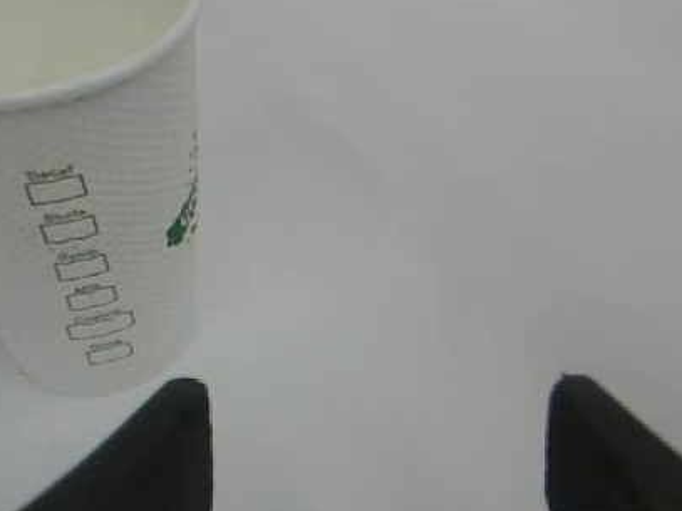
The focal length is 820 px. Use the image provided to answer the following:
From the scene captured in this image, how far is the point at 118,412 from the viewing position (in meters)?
0.251

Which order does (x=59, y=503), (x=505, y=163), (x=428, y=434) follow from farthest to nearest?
(x=505, y=163) > (x=428, y=434) > (x=59, y=503)

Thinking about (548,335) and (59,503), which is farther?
(548,335)

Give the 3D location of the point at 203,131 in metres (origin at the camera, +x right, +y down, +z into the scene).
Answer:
(-0.058, -0.053, 0.349)

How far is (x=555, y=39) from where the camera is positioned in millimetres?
401

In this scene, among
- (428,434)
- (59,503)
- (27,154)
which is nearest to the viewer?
(59,503)

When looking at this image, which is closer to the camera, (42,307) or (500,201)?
(42,307)

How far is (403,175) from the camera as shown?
32.8 centimetres

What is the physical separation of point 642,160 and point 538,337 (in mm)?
110

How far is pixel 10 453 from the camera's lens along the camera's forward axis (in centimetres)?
24.1

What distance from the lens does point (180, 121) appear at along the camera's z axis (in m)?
0.201

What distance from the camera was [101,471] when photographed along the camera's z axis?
92mm

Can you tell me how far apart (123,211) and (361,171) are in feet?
0.475

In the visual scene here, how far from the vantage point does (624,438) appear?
0.096 meters

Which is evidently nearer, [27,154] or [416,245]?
[27,154]

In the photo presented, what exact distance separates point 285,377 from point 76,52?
11.6 cm

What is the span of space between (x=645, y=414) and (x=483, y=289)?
0.218ft

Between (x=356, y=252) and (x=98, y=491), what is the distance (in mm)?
213

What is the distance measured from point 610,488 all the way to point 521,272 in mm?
200

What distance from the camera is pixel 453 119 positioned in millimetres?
354

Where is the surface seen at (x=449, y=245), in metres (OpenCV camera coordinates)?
(0.040, -0.004, 0.300)

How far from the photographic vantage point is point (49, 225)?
19.3 centimetres

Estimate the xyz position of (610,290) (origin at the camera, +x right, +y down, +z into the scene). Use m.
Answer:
(0.093, 0.012, 0.283)
